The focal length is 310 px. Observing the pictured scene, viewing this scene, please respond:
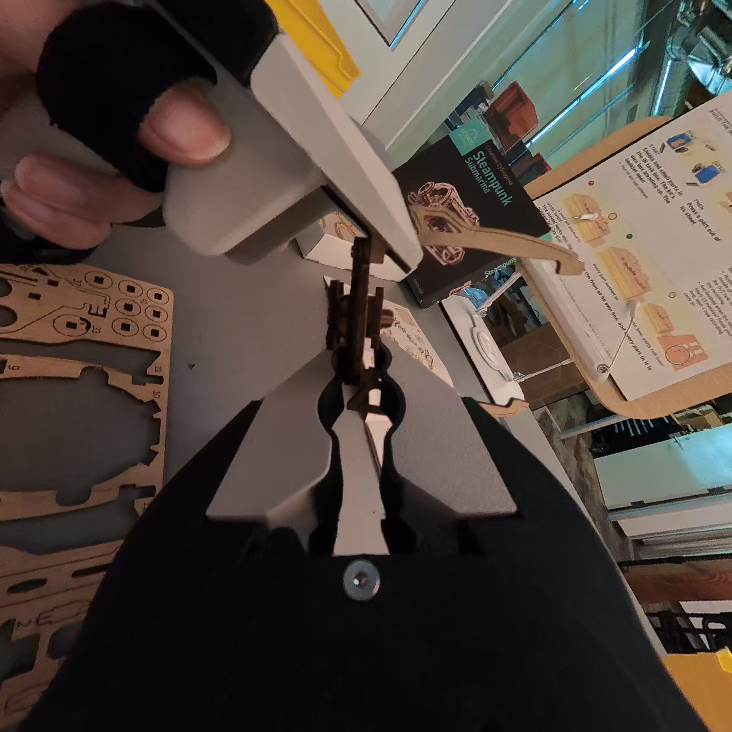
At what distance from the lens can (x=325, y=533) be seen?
0.17 metres

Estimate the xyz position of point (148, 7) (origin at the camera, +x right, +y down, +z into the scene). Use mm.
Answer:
(-52, -86, 73)

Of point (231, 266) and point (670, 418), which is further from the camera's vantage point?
point (670, 418)

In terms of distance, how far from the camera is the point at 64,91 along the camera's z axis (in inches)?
2.71

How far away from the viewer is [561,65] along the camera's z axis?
3543mm

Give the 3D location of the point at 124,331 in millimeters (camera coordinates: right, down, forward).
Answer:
(-117, -17, 148)

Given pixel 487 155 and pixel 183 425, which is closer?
pixel 183 425

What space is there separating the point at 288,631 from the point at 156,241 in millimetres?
215

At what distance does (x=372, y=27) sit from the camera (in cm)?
239.7

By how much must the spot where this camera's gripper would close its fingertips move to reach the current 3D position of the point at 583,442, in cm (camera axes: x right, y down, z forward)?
(298.9, 107.0, 407.2)

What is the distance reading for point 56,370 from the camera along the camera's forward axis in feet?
0.40

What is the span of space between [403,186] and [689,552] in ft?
16.47

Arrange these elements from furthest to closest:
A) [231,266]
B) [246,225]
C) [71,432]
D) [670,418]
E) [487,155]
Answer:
1. [670,418]
2. [487,155]
3. [231,266]
4. [71,432]
5. [246,225]

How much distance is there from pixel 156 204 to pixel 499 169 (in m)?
0.40

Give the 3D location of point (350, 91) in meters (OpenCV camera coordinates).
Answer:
(-0.141, -2.448, 2.741)

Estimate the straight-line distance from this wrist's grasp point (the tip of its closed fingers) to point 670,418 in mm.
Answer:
5521

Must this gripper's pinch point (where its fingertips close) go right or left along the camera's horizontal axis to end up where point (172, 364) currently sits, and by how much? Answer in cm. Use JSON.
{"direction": "left", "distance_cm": 9.9}

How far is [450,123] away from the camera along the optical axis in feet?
10.57

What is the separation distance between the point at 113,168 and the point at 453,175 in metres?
0.40

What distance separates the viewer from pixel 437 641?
4.4 cm

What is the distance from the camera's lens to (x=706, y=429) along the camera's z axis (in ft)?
11.71

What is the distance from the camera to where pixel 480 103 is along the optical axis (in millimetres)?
2938

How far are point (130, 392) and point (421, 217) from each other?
14.3 cm

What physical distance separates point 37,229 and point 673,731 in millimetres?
187

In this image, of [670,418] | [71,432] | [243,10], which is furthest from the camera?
[670,418]

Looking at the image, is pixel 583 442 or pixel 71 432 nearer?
pixel 71 432

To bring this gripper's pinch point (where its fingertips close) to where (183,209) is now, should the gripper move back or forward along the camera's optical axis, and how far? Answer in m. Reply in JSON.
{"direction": "back", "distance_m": 0.062}
